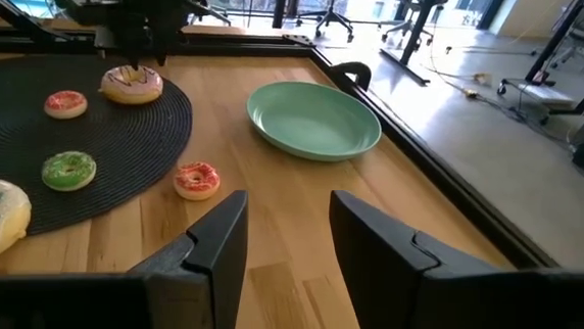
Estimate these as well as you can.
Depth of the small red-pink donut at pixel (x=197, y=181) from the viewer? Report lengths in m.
0.351 metres
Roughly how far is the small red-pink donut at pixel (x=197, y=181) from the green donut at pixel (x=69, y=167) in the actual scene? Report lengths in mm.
129 millimetres
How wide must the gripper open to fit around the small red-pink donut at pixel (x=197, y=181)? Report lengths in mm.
48 millimetres
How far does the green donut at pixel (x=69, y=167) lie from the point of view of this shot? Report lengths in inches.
13.1 inches
